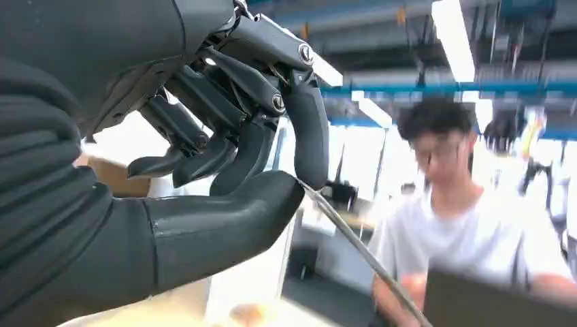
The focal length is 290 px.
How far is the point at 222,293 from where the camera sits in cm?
57.0

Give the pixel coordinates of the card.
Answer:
[367, 255]
